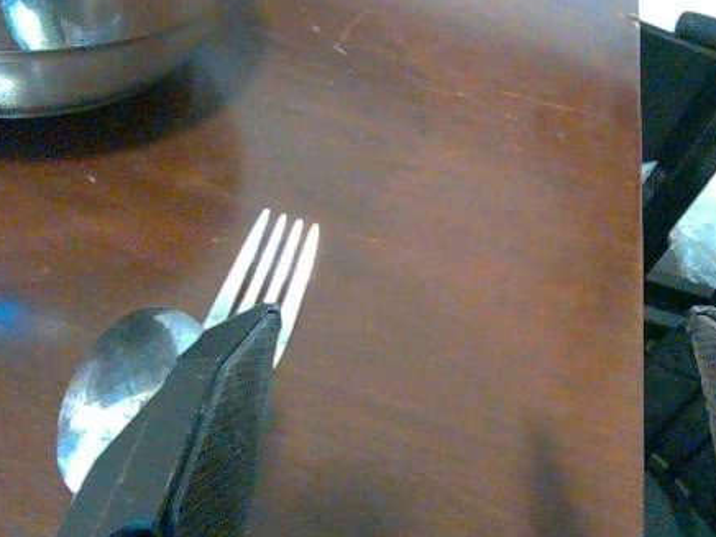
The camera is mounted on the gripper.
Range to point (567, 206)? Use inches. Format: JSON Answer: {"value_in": 9.4}
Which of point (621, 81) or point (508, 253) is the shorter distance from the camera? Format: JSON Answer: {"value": "point (508, 253)"}
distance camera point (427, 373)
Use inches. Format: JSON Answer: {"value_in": 7.1}
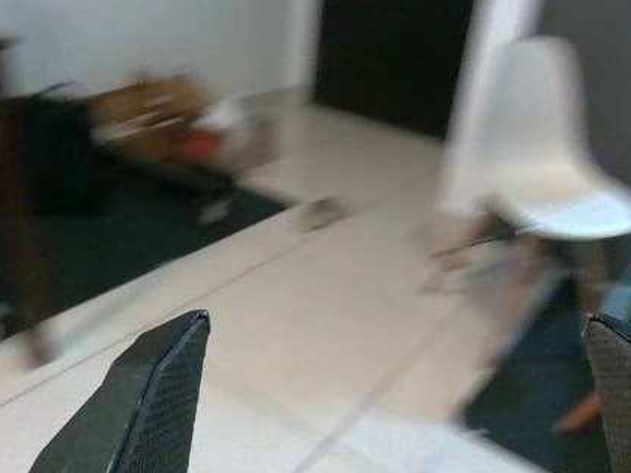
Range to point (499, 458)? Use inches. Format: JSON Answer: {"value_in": 41.6}
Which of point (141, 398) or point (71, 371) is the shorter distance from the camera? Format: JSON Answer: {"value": "point (141, 398)"}
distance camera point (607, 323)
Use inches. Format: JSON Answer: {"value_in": 4.0}
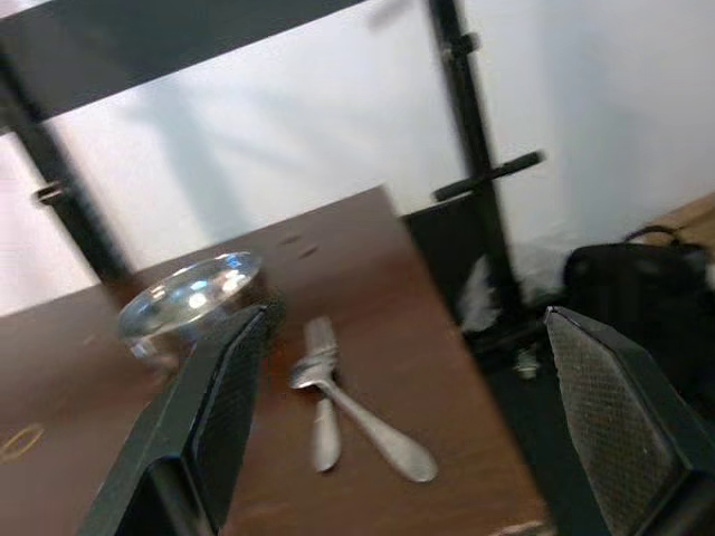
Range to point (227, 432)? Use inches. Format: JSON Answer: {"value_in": 3.1}
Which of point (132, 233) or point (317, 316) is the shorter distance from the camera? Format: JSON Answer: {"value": "point (317, 316)"}
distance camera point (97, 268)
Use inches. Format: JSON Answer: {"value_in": 33.9}
